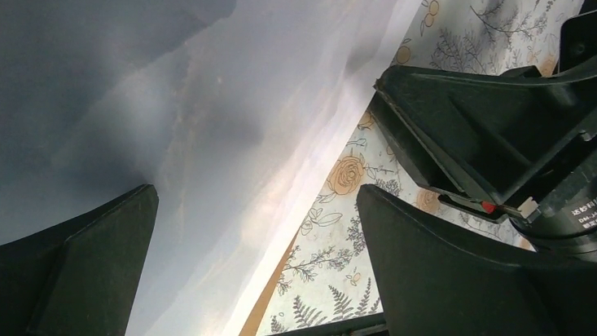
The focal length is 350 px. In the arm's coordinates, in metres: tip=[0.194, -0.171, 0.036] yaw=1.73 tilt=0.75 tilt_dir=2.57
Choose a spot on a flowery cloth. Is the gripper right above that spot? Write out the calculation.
Flowery cloth: pixel (499, 2)
Where the gripper would land: (231, 168)
Gap right in the picture ≈ 0.223 m
Gap up in the picture ≈ 0.082 m
Picture right, in the arm's axes = (cos(yaw), sin(yaw)) = (cos(1.73), sin(1.73)) = (-0.159, 0.987)
Picture up, in the arm's axes = (-sin(yaw), cos(yaw)) = (-0.987, -0.159)
Move = gap right × picture right + gap up × picture up = 0.223 × (-0.159, 0.987) + 0.082 × (-0.987, -0.159) = (-0.116, 0.207) m
Goal = tip + move = (0.194, -0.171) + (-0.116, 0.207) = (0.078, 0.036) m
Length of the move = √((-0.116)² + 0.207²) = 0.237 m
Lined up (within 0.02 m)? 0.237 ≥ 0.02, so no
